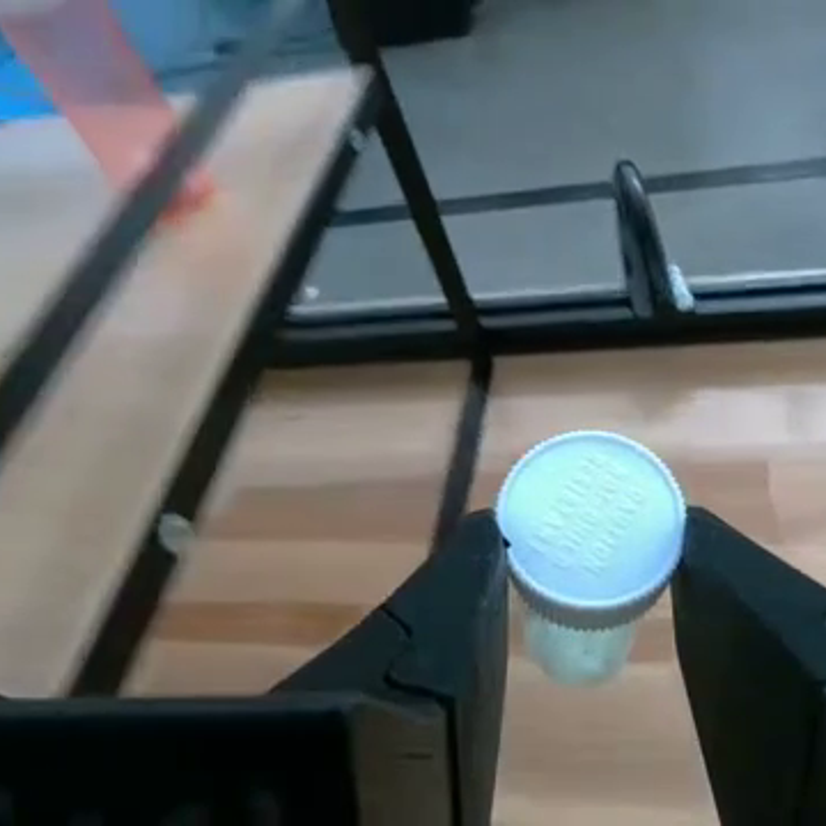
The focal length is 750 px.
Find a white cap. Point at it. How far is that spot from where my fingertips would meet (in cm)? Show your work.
Where the fingertips would meet: at (594, 539), depth ~ 10.9 cm
White cap: at (590, 503), depth ~ 10.2 cm
Forward = object depth - fingertip depth = 10.2 - 10.9 = -0.7 cm
Right of the fingertips ~ -0.1 cm
Down from the fingertips ~ -0.6 cm
Total distance = sqrt(forward**2 + right**2 + down**2) = sqrt((-0.7)**2 + (-0.1)**2 + (-0.6)**2) = 0.9 cm
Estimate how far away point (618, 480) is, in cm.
10.5
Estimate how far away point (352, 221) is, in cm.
199.5
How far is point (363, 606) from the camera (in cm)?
28.4
